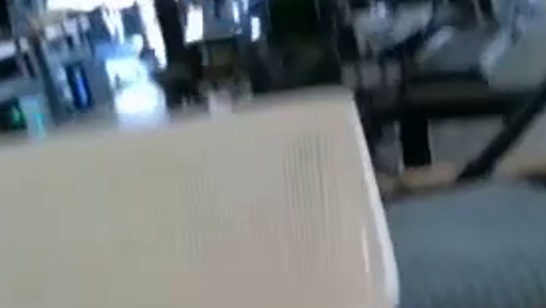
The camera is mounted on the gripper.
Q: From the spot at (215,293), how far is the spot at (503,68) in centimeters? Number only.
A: 86.8
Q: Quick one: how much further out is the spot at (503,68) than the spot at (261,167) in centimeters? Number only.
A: 71.0
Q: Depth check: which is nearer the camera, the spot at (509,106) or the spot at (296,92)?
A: spot at (296,92)
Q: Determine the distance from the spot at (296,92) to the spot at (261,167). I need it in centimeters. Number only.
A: 11.2
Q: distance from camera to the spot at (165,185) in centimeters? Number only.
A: 44.2
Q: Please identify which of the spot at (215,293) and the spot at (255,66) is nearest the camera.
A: spot at (215,293)
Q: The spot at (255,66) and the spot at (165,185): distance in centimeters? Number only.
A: 15.2
